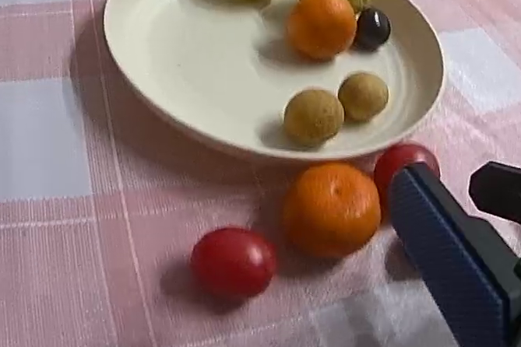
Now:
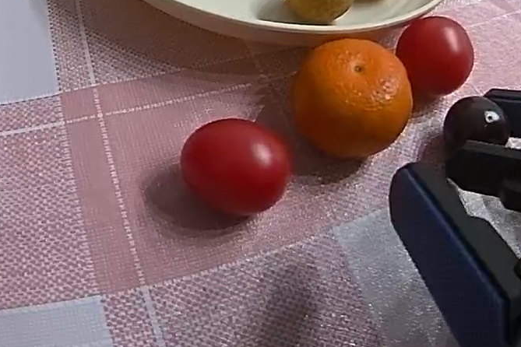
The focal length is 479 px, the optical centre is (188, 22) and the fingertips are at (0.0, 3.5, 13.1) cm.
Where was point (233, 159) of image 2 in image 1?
[232, 257]
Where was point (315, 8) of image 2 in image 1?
[308, 133]
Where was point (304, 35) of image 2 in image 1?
[296, 160]
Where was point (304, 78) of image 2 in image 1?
[293, 196]
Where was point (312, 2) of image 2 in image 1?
[306, 129]
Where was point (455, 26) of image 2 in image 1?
[425, 151]
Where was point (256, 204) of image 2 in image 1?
[248, 291]
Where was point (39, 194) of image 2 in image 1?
[74, 274]
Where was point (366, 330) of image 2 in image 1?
out of view
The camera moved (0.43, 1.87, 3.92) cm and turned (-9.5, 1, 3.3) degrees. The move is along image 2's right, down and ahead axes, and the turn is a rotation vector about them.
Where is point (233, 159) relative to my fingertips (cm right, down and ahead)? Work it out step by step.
Match in image 1: (232, 257)
Lens distortion: too large to triangulate
Depth by eye: about 12.7 cm
Right of the camera: about 1.3 cm
Down from the camera: about 3.8 cm
Offset = (right, down, depth) - fingertips = (1.3, 3.8, 12.7) - (0.0, 3.5, 13.1) = (1.3, 0.3, -0.4) cm
If I closed now, would that point be between the fingertips? yes
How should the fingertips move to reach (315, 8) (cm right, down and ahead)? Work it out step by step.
Match in image 1: (308, 133)
Lens distortion: too large to triangulate
Depth by eye: about 18.1 cm
Right of the camera = (x - centre x) * depth / focal length = (315 - 188) * 18.1 / 479 = 4.8 cm
Down from the camera = (y - centre y) * depth / focal length = (8 - 22) * 18.1 / 479 = -0.5 cm
Offset = (right, down, depth) - fingertips = (4.8, -0.5, 18.1) - (0.0, 3.5, 13.1) = (4.8, -4.0, 5.0) cm
If I closed now, would that point be between the fingertips? no
